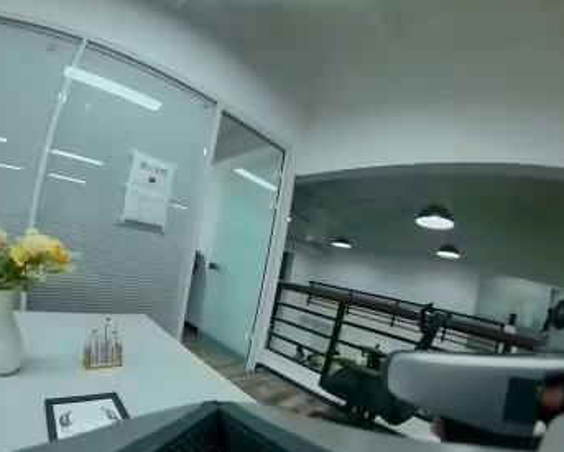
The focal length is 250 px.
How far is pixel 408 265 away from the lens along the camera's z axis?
470.1cm

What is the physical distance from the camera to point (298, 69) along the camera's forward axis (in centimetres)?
292.4

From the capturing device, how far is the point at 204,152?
1905mm

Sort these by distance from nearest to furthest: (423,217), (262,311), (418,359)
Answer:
(418,359) < (262,311) < (423,217)

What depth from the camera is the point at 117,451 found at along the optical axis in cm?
4.0

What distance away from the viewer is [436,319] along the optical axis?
1321 mm

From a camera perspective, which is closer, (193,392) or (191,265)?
(193,392)

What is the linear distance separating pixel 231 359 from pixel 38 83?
2.90 metres

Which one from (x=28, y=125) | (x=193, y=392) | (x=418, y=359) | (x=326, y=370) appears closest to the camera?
(x=418, y=359)

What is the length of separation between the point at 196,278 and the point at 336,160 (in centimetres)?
216.6

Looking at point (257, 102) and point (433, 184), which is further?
point (433, 184)

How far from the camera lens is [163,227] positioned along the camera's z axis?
1.60m

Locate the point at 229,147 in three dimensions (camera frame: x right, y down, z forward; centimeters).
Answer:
(-55.0, -88.8, 271.6)

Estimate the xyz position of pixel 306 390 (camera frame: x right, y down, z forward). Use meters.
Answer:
(0.300, 1.495, 2.020)

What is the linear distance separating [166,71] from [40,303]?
1811 mm

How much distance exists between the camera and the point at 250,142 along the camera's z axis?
258.7cm

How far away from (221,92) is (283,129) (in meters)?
0.82

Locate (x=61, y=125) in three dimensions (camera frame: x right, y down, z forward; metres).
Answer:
(-1.228, -0.673, 1.083)

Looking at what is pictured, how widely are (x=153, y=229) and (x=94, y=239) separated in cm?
41.2

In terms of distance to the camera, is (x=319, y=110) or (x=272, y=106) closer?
(x=272, y=106)

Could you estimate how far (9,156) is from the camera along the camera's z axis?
846mm

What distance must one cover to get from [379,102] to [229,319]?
105.74 inches

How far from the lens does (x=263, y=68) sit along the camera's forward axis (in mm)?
2474
